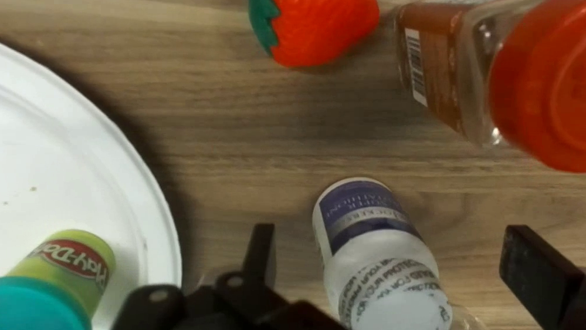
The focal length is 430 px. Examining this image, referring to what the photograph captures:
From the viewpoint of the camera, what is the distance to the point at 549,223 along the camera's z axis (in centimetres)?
23.8

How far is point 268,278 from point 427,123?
122mm

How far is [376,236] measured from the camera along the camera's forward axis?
0.167m

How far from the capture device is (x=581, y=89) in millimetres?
98

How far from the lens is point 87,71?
195 mm

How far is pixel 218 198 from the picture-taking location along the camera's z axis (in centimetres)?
22.1

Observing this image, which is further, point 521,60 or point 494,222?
point 494,222

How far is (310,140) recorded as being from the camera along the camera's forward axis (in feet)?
0.696

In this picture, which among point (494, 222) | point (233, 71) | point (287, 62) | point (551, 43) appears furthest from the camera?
point (494, 222)

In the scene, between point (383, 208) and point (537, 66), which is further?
point (383, 208)

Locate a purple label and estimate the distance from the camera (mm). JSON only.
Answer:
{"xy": [369, 216], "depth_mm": 180}

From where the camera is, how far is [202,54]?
0.195 m

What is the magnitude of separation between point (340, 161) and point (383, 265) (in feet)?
0.240

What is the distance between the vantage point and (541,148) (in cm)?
10.3

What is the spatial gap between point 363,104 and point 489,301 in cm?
15.0

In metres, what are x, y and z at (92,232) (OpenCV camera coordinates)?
(-0.102, 0.034, 0.222)

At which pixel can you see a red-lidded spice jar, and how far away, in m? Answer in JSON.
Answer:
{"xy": [583, 78], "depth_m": 0.097}

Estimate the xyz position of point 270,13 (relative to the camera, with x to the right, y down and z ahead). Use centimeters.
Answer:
(-0.8, -5.3, 15.3)

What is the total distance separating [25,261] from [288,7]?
0.510 feet
